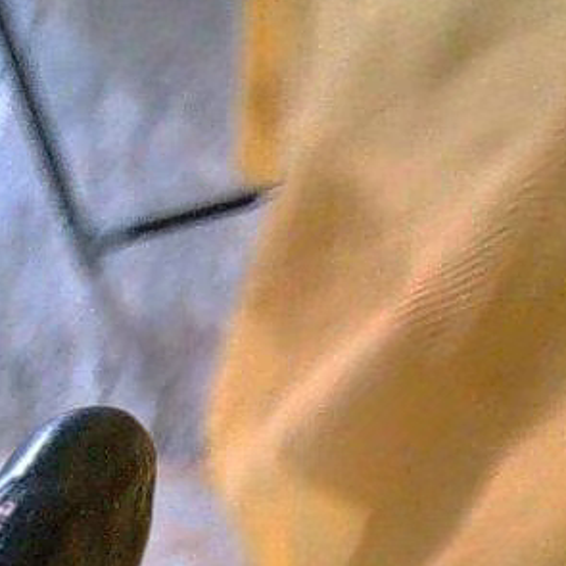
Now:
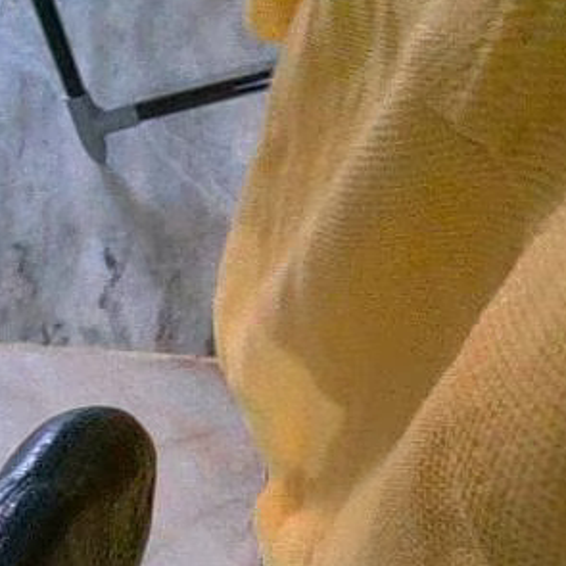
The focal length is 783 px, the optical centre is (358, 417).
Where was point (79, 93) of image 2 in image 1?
[73, 221]
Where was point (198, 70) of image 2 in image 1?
[186, 194]
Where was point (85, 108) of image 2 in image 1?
[78, 234]
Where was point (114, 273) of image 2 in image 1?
[106, 386]
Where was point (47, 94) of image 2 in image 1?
[42, 220]
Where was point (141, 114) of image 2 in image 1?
[131, 238]
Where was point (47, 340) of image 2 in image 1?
hidden
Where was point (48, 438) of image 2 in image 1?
on the gripper
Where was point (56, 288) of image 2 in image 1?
[50, 403]
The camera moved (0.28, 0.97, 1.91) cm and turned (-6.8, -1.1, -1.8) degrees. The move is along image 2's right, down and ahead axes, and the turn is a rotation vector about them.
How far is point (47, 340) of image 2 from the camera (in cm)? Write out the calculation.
Same point in image 1: hidden, so can't triangulate
Depth by eye ≈ 71.4 cm
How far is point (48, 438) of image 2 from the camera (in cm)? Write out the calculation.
Same point in image 1: it moves with the camera, so can't triangulate
Depth by eye ≈ 8.5 cm
